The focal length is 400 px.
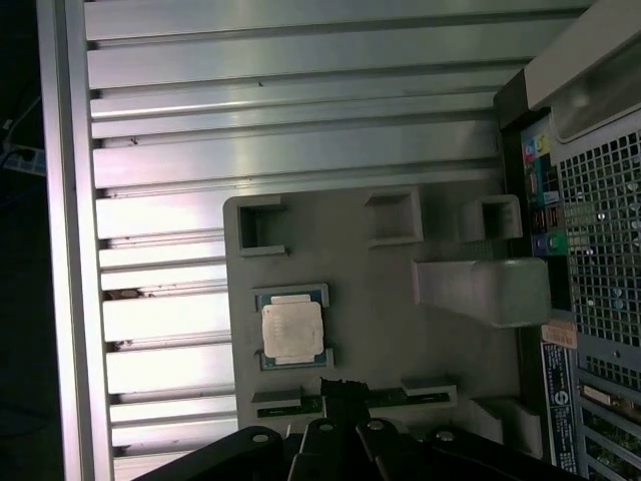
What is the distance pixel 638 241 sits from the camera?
20.0 centimetres

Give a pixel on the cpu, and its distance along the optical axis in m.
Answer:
(292,329), 0.286 m

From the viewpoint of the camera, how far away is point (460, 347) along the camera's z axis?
30.3 cm

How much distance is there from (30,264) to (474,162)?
1.211 meters

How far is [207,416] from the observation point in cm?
30.3

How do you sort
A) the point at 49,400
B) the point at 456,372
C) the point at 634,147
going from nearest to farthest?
the point at 634,147 < the point at 456,372 < the point at 49,400

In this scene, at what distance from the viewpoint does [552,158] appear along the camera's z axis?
26.4 centimetres

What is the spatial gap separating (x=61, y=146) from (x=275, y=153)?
169 mm

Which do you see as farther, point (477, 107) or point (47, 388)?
point (47, 388)

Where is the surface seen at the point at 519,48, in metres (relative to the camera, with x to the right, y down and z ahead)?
(0.163, -0.161, 0.319)

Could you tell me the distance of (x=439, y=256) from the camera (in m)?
0.305

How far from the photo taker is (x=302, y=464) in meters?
0.093

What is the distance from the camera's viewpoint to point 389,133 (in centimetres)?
31.5

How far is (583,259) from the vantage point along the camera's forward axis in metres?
0.242

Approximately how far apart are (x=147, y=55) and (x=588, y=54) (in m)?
0.302

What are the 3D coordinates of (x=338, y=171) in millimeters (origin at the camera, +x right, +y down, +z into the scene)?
(15, -59, 313)

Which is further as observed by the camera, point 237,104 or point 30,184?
point 30,184

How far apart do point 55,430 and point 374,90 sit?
125.0 cm
